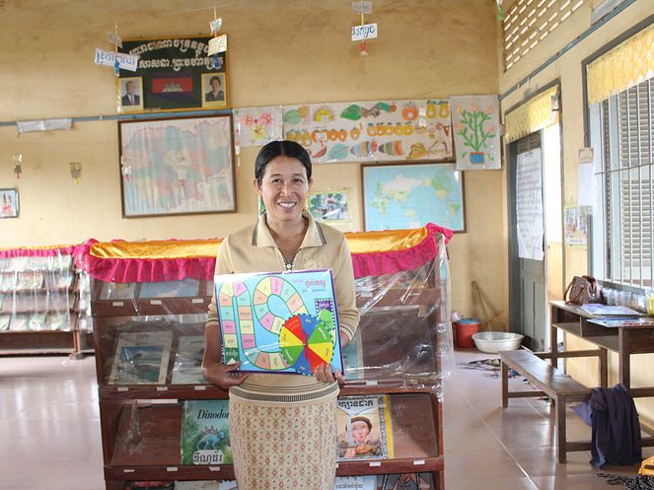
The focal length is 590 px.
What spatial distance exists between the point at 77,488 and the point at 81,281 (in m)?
3.86

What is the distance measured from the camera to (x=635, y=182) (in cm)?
415

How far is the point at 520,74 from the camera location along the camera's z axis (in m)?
6.18

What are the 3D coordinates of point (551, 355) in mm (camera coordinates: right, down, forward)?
(1736, 853, 4538)

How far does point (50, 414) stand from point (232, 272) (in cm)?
375

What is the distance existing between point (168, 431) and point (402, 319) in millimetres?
1353

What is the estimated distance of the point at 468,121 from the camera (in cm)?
686

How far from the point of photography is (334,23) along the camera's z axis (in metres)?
6.98

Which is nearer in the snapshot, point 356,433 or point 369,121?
point 356,433

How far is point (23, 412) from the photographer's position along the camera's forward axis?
4.82 m

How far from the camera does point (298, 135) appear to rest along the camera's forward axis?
6.97 metres

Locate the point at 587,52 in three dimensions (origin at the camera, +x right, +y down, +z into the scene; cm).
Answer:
(203, -150, 458)

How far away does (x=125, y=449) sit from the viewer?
9.74 feet

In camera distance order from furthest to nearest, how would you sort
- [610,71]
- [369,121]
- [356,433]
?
[369,121] → [610,71] → [356,433]

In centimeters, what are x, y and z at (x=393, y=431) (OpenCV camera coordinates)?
(33, 93, 292)

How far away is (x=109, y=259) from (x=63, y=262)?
4429 millimetres

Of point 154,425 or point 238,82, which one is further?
point 238,82

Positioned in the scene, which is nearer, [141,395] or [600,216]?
[141,395]

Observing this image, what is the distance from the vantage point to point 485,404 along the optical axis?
462cm

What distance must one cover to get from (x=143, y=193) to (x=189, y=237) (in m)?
0.76

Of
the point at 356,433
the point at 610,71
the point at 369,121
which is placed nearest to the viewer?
the point at 356,433

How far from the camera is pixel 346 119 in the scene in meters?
6.93

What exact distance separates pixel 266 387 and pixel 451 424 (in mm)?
2807
